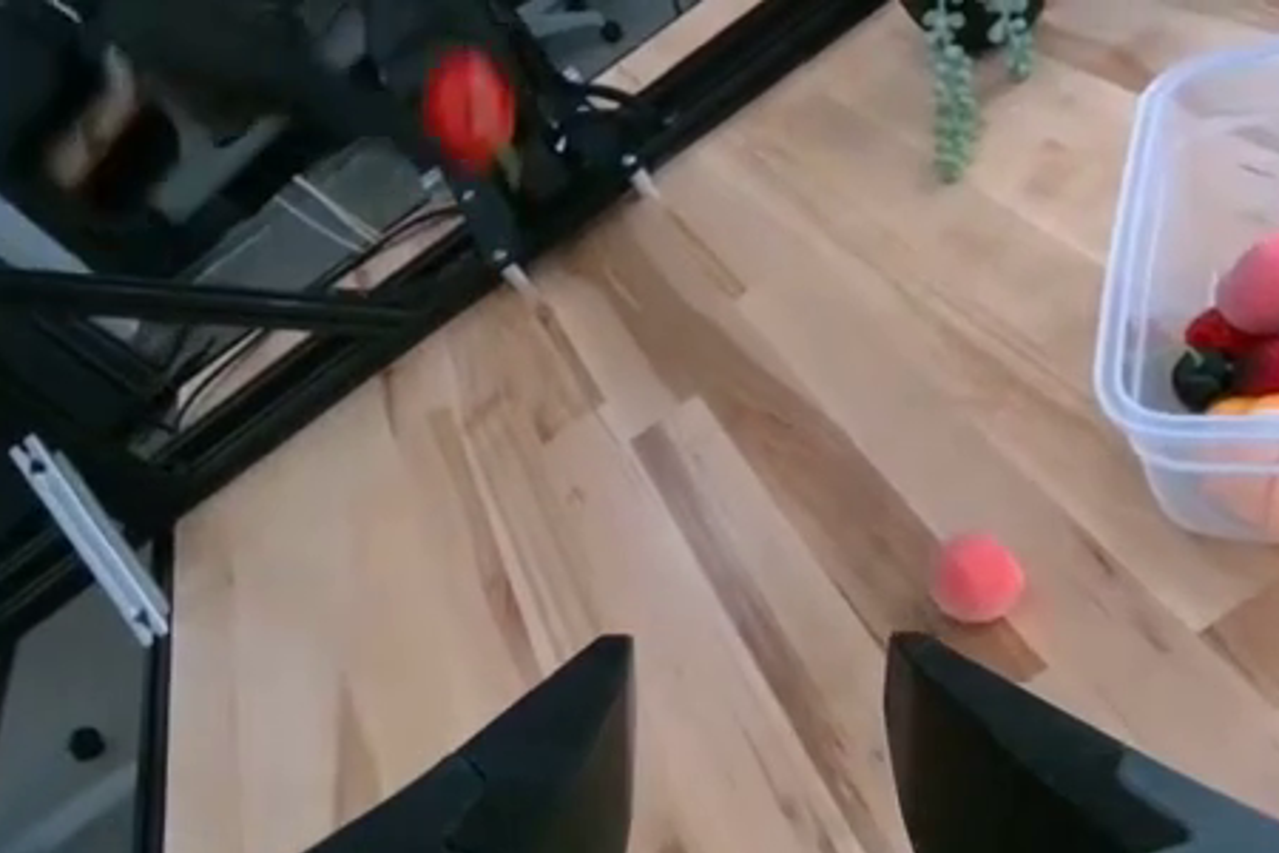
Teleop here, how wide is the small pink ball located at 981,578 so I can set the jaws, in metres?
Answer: 0.032 metres.
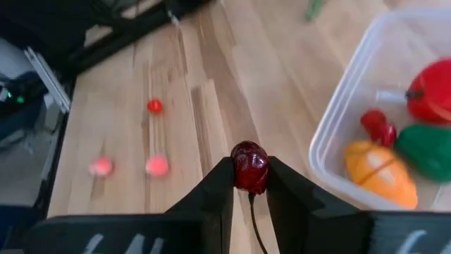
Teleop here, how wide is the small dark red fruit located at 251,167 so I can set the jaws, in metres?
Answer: 0.015 metres.
